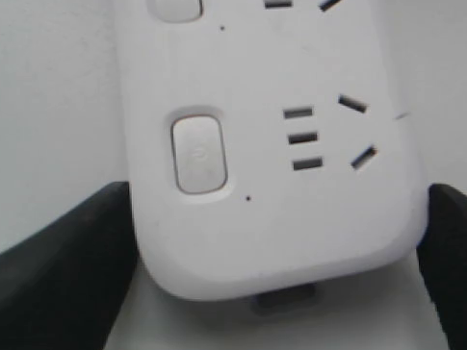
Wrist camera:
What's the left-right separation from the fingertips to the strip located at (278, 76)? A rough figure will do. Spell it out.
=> one millimetre left
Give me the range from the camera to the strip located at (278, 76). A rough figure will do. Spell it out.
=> one hundred five millimetres
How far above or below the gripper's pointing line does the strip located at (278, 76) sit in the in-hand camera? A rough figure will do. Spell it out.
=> forty-two millimetres up
